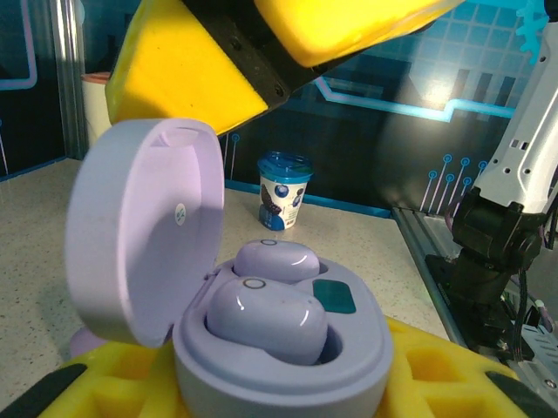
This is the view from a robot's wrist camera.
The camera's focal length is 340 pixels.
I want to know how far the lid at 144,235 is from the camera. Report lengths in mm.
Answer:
~65 mm
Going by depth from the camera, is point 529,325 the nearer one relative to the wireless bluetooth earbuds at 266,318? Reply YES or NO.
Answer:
NO
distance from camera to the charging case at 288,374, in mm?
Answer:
~47 mm
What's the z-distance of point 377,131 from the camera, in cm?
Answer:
~69.0 cm
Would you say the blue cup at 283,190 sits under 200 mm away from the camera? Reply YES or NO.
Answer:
NO
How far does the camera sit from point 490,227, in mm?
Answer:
~383 mm
